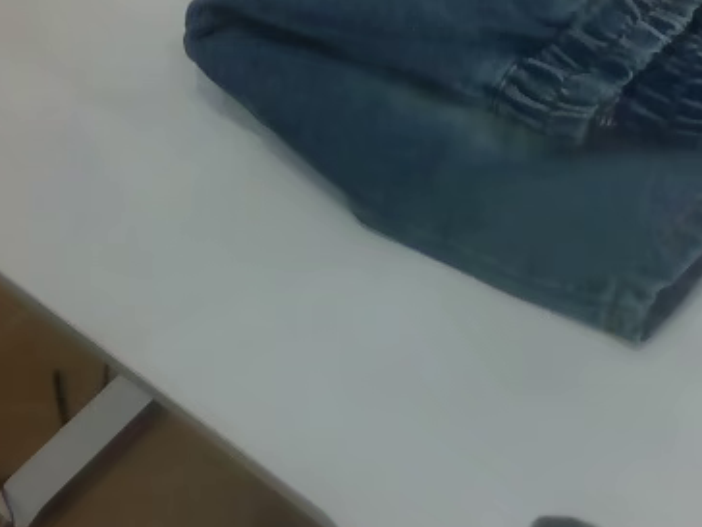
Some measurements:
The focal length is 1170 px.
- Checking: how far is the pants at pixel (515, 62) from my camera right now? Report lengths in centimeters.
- Its depth is about 52.9 centimeters.
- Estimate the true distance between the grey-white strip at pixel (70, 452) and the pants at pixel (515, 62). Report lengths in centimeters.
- It's about 98.5 centimeters.
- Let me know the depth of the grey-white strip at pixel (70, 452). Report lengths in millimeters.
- Its depth is about 1375 millimeters.
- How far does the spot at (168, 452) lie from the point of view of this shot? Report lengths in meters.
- 1.405 meters, roughly.
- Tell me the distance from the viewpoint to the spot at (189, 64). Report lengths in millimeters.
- Approximately 605 millimeters.
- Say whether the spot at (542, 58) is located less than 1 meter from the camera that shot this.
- yes
